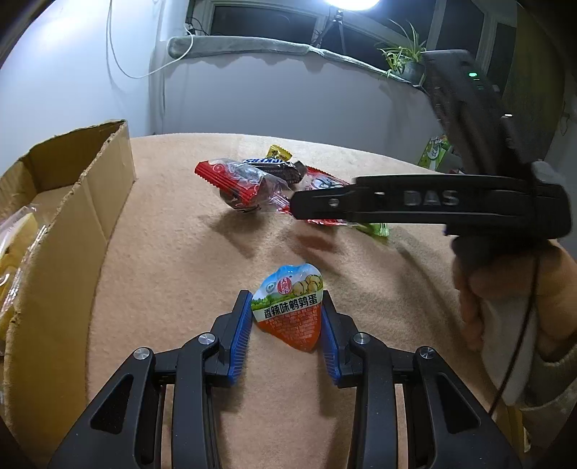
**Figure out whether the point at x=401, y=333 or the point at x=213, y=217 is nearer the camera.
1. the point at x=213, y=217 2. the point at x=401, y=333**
2

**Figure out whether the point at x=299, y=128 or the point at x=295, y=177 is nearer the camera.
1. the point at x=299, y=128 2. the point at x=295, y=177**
2

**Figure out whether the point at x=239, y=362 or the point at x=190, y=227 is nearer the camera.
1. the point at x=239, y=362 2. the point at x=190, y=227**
1

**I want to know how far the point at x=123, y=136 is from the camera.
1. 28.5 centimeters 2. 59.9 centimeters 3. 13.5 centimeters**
3

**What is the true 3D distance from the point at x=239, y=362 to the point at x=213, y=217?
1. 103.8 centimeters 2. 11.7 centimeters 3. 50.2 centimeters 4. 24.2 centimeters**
2

